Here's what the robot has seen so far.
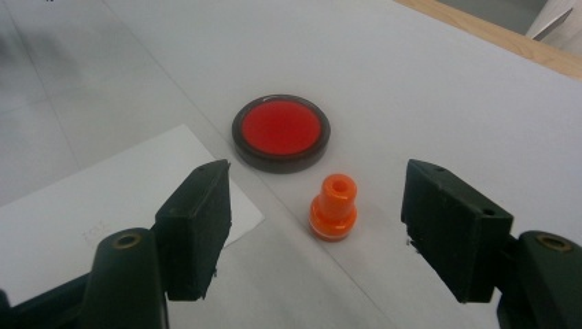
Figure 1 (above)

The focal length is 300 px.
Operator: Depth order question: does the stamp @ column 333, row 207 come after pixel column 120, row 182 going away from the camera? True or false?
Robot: false
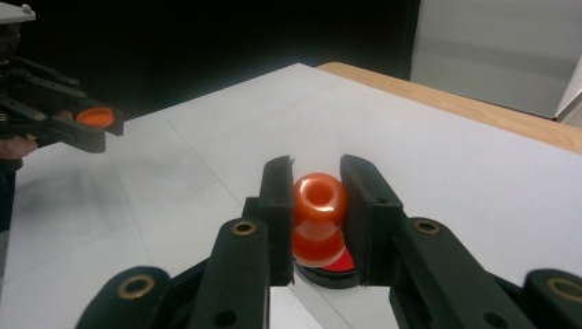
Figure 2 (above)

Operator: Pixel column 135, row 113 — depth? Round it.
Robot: 56 cm
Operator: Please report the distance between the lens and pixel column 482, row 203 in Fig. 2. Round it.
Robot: 26 cm
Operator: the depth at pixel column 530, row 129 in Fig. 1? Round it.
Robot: 23 cm
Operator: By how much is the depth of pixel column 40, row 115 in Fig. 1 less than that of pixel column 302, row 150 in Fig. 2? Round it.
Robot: 13 cm
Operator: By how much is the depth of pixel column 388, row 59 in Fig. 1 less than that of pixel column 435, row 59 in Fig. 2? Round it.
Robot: 131 cm
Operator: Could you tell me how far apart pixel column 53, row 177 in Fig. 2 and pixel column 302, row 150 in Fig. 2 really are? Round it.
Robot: 31 cm
